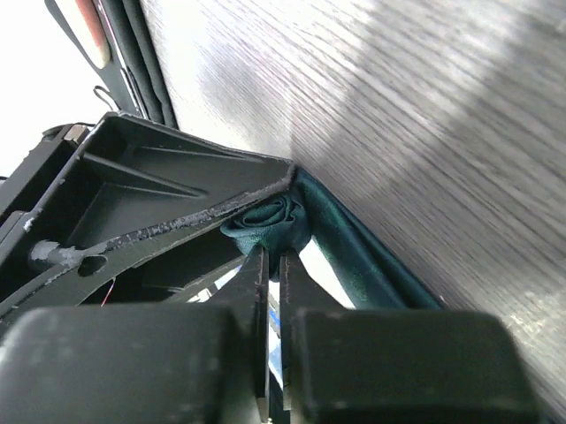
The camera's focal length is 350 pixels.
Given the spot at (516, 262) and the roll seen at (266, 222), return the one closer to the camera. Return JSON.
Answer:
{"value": "spot at (516, 262)"}
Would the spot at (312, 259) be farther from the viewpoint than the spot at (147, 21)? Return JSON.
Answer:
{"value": false}
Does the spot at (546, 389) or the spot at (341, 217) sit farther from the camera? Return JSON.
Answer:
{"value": "spot at (341, 217)"}
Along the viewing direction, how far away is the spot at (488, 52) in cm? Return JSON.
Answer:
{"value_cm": 6.0}
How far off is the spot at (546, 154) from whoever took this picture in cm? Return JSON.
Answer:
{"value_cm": 6.1}
